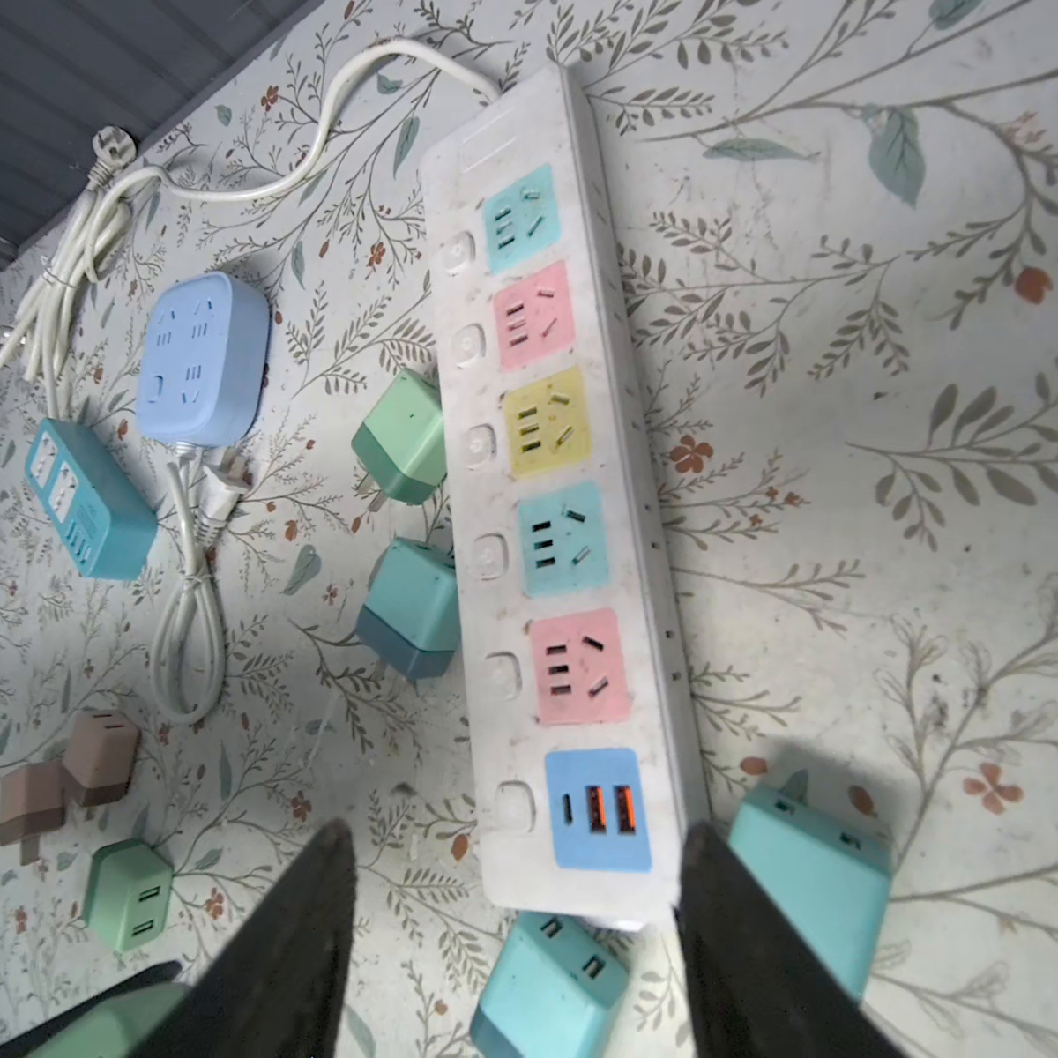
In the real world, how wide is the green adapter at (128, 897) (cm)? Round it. 5
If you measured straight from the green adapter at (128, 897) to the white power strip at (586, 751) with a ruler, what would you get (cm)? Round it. 31
